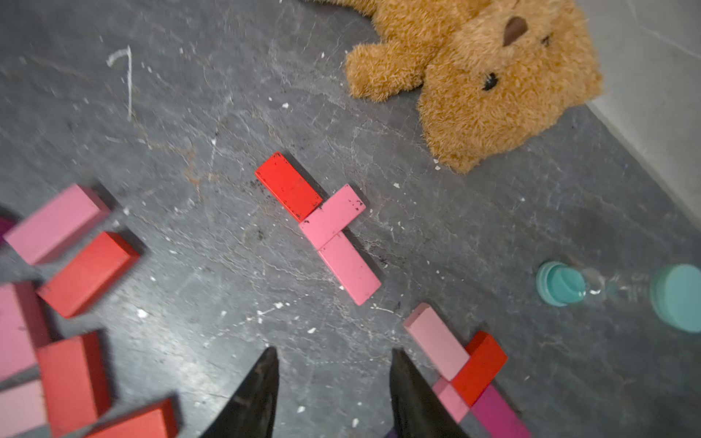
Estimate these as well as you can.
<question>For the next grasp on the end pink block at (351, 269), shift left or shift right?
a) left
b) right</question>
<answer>b) right</answer>
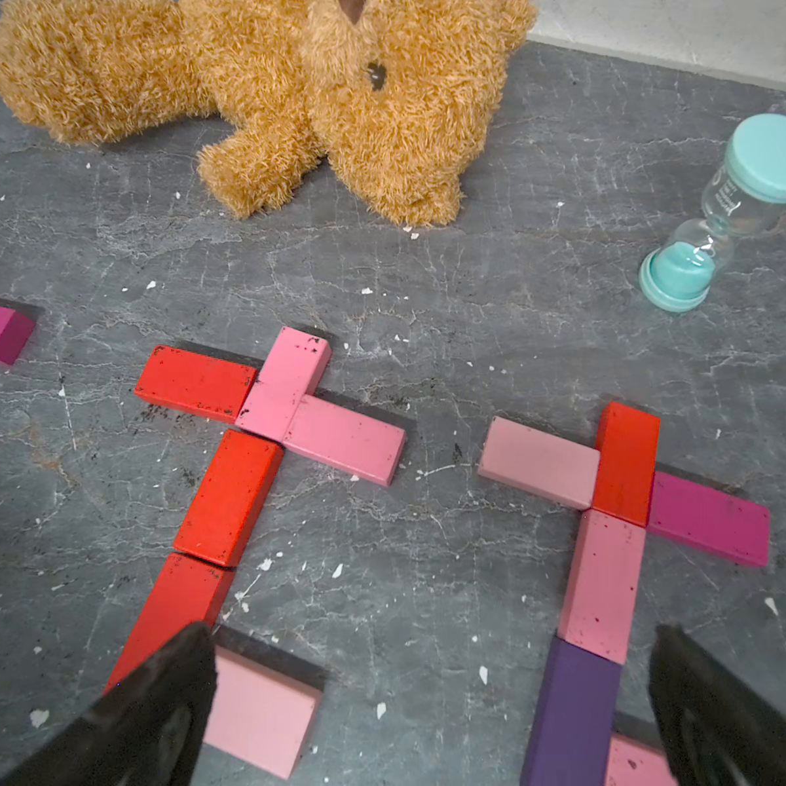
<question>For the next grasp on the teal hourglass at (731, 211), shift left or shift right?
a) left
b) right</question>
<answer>b) right</answer>
